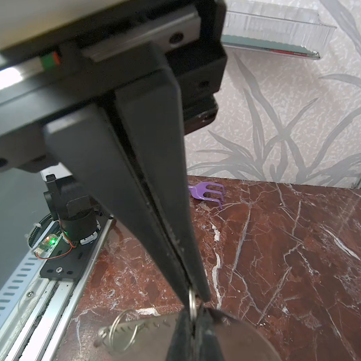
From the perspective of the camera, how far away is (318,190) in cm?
65.1

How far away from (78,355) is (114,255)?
0.529ft

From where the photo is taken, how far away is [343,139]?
654mm

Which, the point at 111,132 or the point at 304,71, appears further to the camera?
the point at 304,71

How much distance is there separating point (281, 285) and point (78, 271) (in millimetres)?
368

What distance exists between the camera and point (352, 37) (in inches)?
20.89

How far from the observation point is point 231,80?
607 mm

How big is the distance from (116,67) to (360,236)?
2.106 ft

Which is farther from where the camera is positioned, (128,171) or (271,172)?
(271,172)

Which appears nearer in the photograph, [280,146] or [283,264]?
[283,264]

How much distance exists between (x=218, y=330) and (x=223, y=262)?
372mm

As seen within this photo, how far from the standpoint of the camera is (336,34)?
53.2 cm

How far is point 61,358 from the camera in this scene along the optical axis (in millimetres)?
313

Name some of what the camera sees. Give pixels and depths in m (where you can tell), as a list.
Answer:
- purple fork toy (207, 192): 0.598 m
- small split ring (191, 304)

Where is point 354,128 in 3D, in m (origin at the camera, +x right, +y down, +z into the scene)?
(0.501, -0.141, 0.635)

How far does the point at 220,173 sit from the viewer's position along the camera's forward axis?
0.75 meters

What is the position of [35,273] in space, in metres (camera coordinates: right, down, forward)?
(-0.257, 0.155, 0.413)

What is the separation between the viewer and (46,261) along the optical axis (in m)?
0.42
